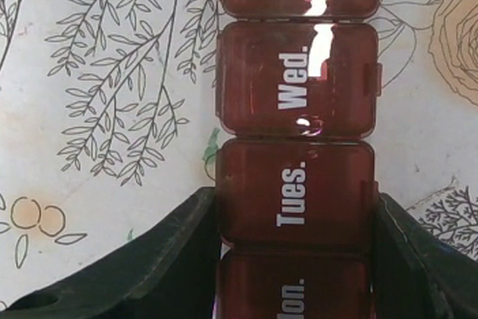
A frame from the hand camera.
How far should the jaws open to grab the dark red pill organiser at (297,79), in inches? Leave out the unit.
1.1

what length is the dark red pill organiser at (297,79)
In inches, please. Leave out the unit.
1.6

